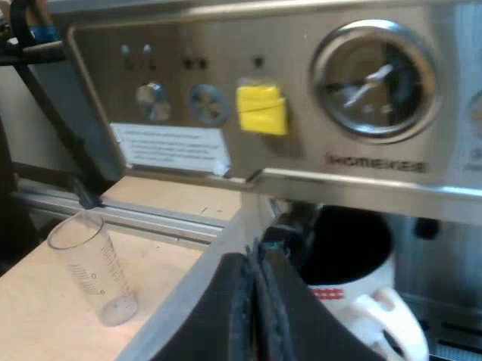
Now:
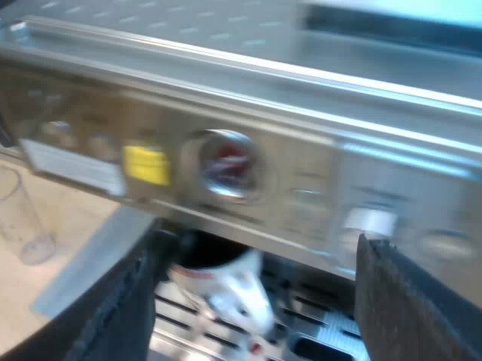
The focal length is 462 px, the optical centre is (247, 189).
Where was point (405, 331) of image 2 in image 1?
on the gripper
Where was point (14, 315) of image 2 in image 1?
out of view
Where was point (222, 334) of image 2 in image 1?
out of view
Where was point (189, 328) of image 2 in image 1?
out of view
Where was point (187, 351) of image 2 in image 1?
out of view
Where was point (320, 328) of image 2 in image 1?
out of view
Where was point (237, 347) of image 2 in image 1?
out of view
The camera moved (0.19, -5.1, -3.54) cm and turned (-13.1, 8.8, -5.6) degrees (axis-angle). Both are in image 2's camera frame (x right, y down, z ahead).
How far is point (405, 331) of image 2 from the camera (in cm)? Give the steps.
Match in image 1: it moves with the camera, so can't triangulate
Estimated depth ≈ 9.8 cm
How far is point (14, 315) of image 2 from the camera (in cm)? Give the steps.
Match in image 1: out of view, so can't triangulate
Estimated depth ≈ 45.7 cm
